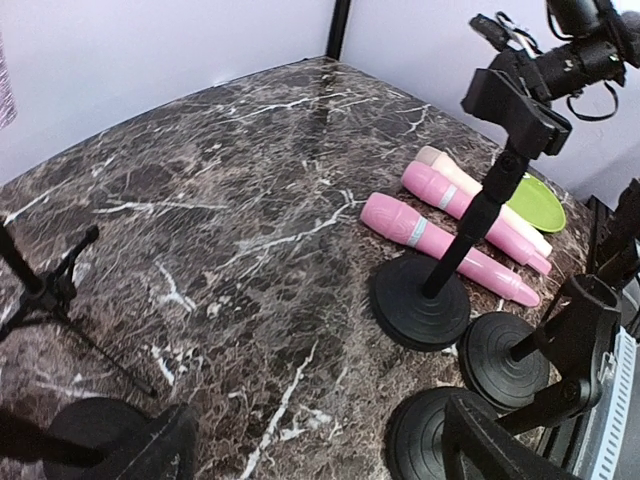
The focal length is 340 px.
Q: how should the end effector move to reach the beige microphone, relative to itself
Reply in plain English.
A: Roughly 15.9 cm to the right, 1.5 cm up and 39.3 cm forward.
